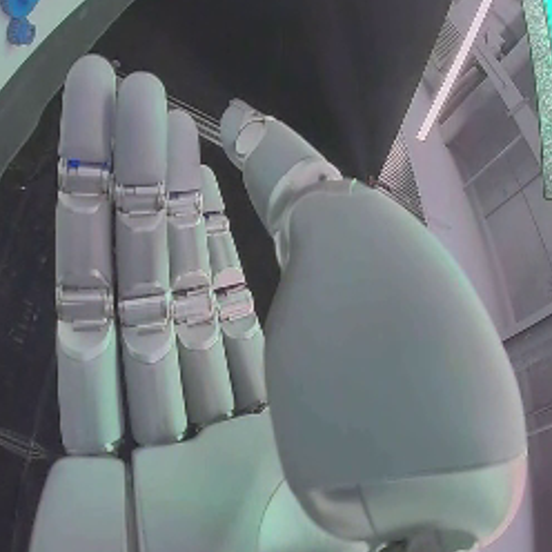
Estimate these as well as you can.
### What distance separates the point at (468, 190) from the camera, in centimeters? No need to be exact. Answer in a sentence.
The point at (468, 190) sits about 259 cm away.

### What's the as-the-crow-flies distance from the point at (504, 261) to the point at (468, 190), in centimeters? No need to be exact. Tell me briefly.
Approximately 70 cm.

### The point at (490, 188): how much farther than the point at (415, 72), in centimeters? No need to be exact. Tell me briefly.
124 cm.

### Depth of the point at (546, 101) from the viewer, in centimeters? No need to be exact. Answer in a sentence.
Its depth is about 38 cm.

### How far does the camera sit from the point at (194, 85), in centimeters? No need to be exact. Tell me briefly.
Roughly 99 cm.

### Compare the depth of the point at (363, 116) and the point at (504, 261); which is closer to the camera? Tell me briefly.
The point at (363, 116).

